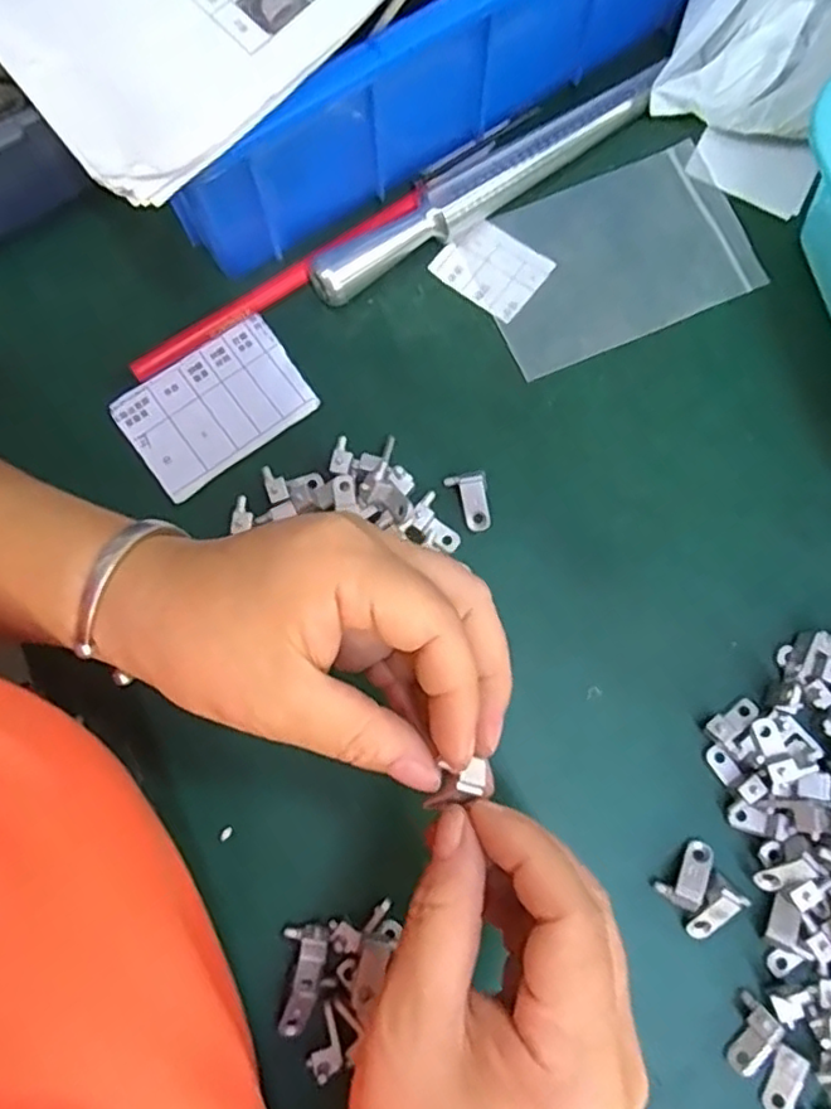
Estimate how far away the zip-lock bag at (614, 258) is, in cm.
34.1
